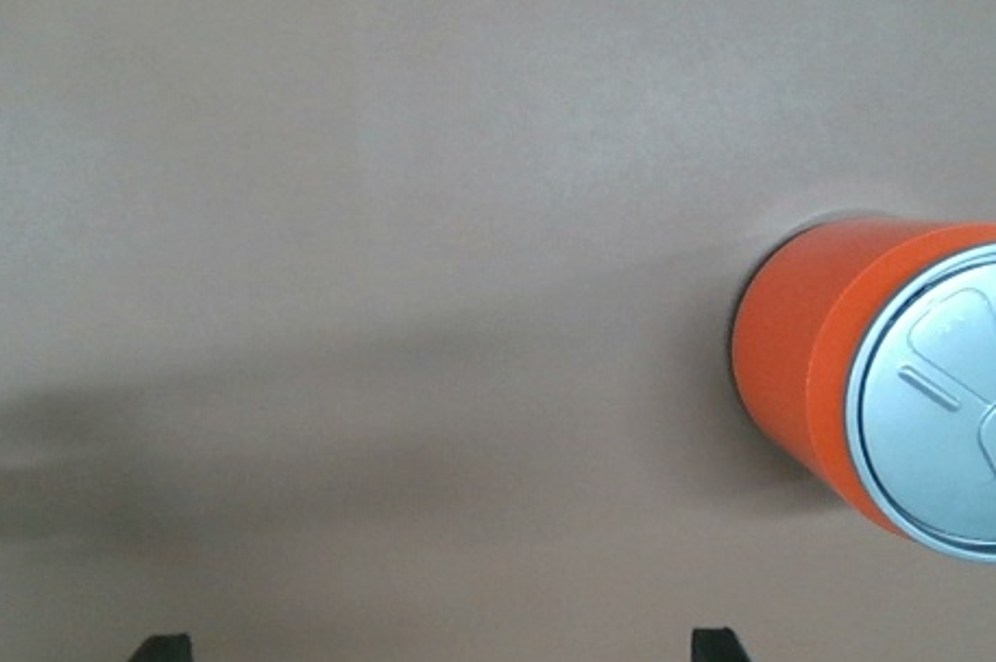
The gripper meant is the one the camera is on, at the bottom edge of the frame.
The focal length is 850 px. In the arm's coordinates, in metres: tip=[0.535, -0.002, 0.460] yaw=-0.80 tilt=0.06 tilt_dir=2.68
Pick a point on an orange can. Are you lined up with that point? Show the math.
Orange can: pixel (955, 388)
Spot straight below the gripper: (514, 332)
Gap right in the picture ≈ 0.229 m
Gap up in the picture ≈ -0.006 m
Picture right, in the arm's axes = (cos(yaw), sin(yaw)) = (cos(-0.80), sin(-0.80)) = (0.697, -0.717)
Picture up, in the arm's axes = (-sin(yaw), cos(yaw)) = (0.717, 0.697)
Move = gap right × picture right + gap up × picture up = 0.229 × (0.697, -0.717) + (-0.006) × (0.717, 0.697) = (0.155, -0.168) m
Goal = tip + move = (0.535, -0.002) + (0.155, -0.168) = (0.690, -0.170) m
Length of the move = √(0.155² + (-0.168)²) = 0.229 m
Lined up (within 0.02 m)? 0.229 ≥ 0.02, so no
